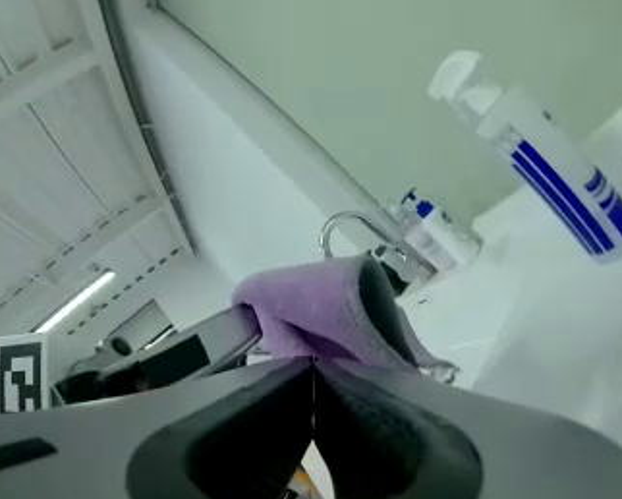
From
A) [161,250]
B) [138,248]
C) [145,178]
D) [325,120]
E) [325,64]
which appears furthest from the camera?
[161,250]

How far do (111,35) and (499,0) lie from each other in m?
2.017

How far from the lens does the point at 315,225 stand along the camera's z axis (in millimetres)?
1049

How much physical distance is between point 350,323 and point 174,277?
4772 mm

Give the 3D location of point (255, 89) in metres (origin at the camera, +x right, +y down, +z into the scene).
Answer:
(-0.226, -0.636, 1.060)

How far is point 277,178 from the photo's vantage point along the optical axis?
3.395 feet

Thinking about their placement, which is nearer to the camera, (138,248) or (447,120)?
(447,120)

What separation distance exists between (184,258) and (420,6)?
462.1 cm

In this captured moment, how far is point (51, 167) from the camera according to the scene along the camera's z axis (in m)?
1.844

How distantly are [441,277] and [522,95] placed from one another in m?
0.443

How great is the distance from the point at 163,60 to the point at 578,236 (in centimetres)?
153.9

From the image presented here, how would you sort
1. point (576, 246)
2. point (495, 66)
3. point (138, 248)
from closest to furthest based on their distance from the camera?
point (576, 246) → point (495, 66) → point (138, 248)

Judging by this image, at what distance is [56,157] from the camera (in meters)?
1.825

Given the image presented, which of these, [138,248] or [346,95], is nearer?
[346,95]

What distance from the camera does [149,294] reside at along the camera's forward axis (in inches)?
167.54

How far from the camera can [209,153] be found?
1.418 metres

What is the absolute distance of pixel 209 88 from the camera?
1031 millimetres

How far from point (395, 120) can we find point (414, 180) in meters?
0.194

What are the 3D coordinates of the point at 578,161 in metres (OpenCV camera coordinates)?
(0.224, -0.068, 0.184)

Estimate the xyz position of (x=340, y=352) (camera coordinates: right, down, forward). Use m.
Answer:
(0.014, 0.051, 0.141)

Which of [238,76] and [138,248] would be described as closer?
[238,76]

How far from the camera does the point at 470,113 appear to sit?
0.774ft

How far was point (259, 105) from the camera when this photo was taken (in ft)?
3.412
